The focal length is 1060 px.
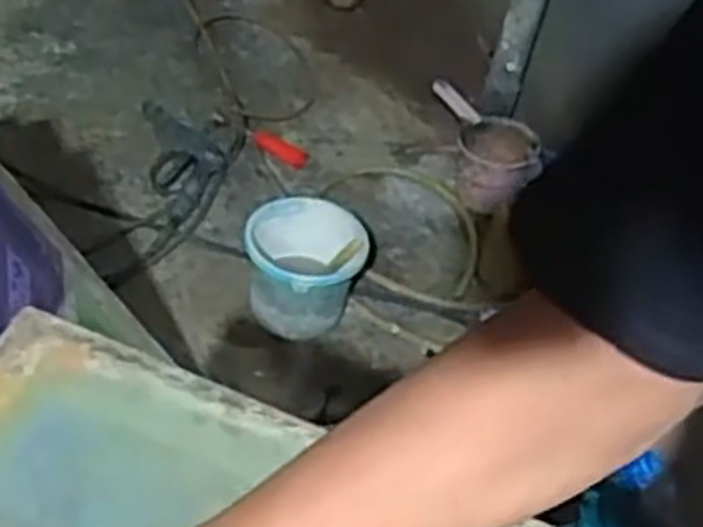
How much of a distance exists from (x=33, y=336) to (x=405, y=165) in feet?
4.993

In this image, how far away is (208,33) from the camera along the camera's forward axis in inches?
89.00

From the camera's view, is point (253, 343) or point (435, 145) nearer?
point (253, 343)

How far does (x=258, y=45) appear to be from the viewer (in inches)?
90.34

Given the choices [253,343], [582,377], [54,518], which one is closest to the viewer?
[582,377]

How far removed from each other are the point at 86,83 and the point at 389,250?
2.363 ft

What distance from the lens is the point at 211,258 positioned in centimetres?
183.7

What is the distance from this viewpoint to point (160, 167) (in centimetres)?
196.2

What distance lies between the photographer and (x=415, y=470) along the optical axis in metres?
0.413

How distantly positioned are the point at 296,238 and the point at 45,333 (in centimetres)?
112.4

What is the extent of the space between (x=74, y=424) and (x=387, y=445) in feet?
0.715

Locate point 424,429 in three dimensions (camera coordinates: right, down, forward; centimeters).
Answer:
(2.8, 6.4, 41.2)

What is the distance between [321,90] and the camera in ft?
7.164

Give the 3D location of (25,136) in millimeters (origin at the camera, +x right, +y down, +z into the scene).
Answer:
(-604, -237, 1943)

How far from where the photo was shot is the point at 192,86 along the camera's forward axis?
213.3 cm

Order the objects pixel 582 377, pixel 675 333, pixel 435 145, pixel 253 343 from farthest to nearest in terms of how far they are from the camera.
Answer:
pixel 435 145 → pixel 253 343 → pixel 582 377 → pixel 675 333

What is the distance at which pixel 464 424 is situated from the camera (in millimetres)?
407

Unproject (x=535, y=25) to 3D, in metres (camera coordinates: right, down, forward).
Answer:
(0.309, -0.401, 1.843)

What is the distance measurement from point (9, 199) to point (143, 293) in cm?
66.6

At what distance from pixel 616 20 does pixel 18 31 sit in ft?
4.050

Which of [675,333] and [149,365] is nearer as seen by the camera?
[675,333]

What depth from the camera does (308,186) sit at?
199.8 cm

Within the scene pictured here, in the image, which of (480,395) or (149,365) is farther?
(149,365)
